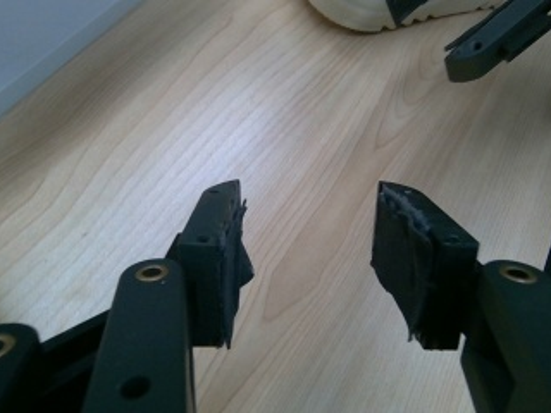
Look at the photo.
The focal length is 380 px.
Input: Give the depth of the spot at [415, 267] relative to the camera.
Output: 0.081 m
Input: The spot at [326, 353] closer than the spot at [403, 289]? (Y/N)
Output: N
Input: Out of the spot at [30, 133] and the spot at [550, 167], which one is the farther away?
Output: The spot at [550, 167]
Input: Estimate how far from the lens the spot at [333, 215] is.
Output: 0.212 m
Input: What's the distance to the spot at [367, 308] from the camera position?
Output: 0.196 m
